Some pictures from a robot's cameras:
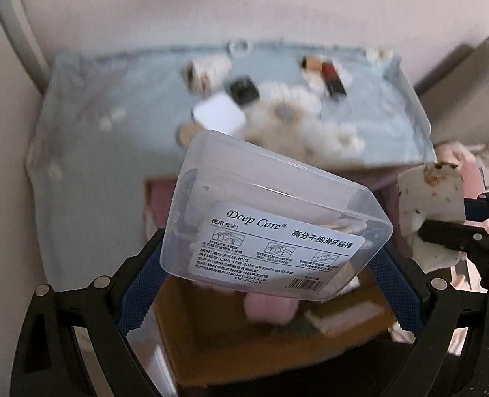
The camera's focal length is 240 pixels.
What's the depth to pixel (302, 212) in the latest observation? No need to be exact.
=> Somewhere near 8 cm.
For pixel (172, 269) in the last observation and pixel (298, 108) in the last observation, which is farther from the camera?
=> Pixel (298, 108) in the last observation lies farther out.
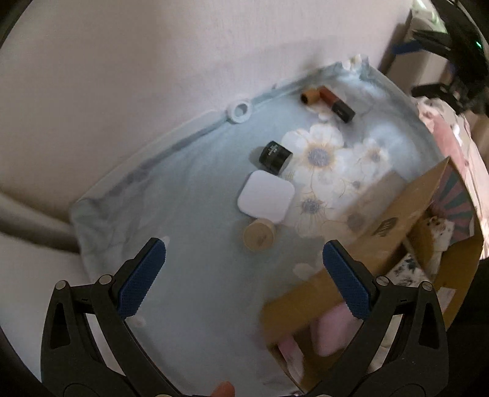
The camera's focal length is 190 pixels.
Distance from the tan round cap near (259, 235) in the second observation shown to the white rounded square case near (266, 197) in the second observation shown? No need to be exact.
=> Around 6 cm, point to point.
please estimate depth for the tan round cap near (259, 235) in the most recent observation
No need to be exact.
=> It's 20 cm away.
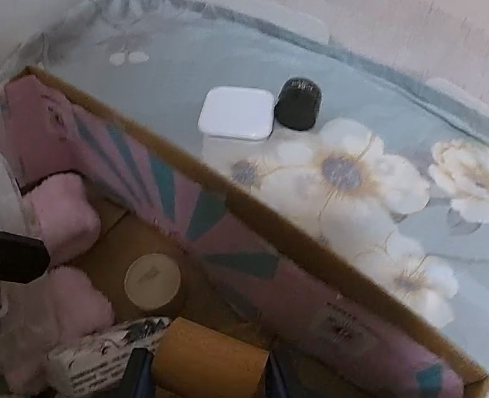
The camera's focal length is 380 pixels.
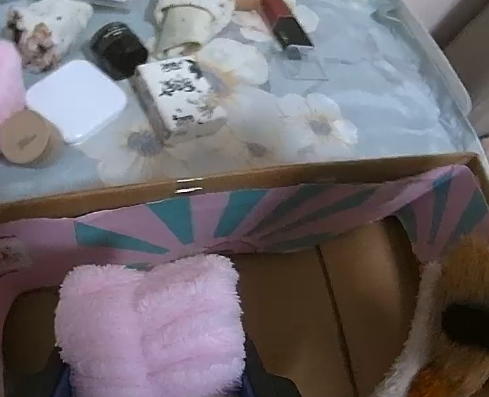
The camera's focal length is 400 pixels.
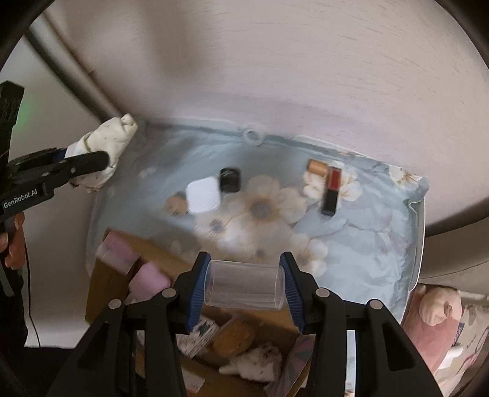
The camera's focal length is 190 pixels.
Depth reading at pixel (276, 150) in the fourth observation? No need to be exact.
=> Maybe 31 cm.
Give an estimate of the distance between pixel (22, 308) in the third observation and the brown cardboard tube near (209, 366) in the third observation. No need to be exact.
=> Roughly 11 cm in a straight line.
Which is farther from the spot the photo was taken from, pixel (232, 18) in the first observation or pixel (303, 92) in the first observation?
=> My answer is pixel (303, 92) in the first observation.
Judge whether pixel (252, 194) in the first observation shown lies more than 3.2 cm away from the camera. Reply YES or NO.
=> YES
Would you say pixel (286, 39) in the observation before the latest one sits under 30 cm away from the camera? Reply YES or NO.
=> NO
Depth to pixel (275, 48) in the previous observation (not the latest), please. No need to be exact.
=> Its depth is about 36 cm.
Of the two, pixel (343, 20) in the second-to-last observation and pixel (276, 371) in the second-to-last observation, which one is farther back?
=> Pixel (343, 20) in the second-to-last observation is farther.
